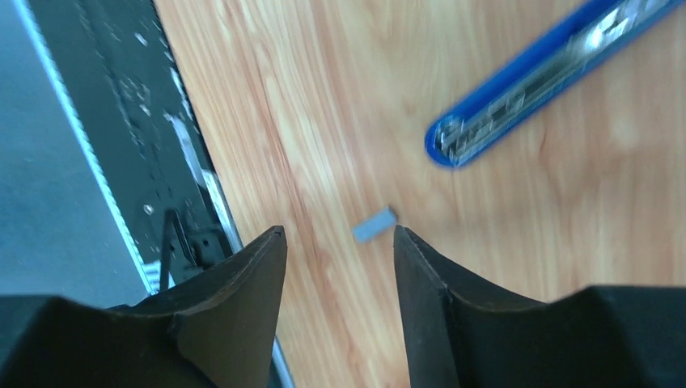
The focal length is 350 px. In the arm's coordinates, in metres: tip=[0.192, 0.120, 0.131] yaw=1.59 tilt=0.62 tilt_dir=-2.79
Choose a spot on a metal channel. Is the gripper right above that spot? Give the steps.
Metal channel: pixel (550, 77)
Where the gripper would land: (370, 170)
Offset right in the image ~ 0.103 m
Offset up in the image ~ 0.064 m
Image right, in the arm's axes = (cos(yaw), sin(yaw)) = (cos(1.59), sin(1.59)) = (-0.019, 1.000)
Image up, in the arm's axes = (-sin(yaw), cos(yaw)) = (-1.000, -0.019)
Move = offset right * image right + offset up * image up = 0.103 * (-0.019, 1.000) + 0.064 * (-1.000, -0.019) = (-0.066, 0.102) m
Goal = tip + move = (0.192, 0.120) + (-0.066, 0.102) = (0.126, 0.222) m
Distance to move = sqrt((-0.066)**2 + 0.102**2) = 0.121 m
Lined up (within 0.02 m)? 0.121 >= 0.02, so no
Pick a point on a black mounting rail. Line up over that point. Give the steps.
Black mounting rail: pixel (163, 162)
Where the gripper would land: (370, 170)
Offset right in the image ~ -0.186 m
Offset up in the image ~ 0.000 m
Image right, in the arm's axes = (cos(yaw), sin(yaw)) = (cos(1.59), sin(1.59)) = (-0.019, 1.000)
Image up, in the arm's axes = (-sin(yaw), cos(yaw)) = (-1.000, -0.019)
Move = offset right * image right + offset up * image up = -0.186 * (-0.019, 1.000) + 0.000 * (-1.000, -0.019) = (0.004, -0.186) m
Goal = tip + move = (0.192, 0.120) + (0.004, -0.186) = (0.196, -0.066) m
Distance to move = sqrt(0.004**2 + (-0.186)**2) = 0.186 m
Already lined up (within 0.02 m)? 0.186 >= 0.02, so no
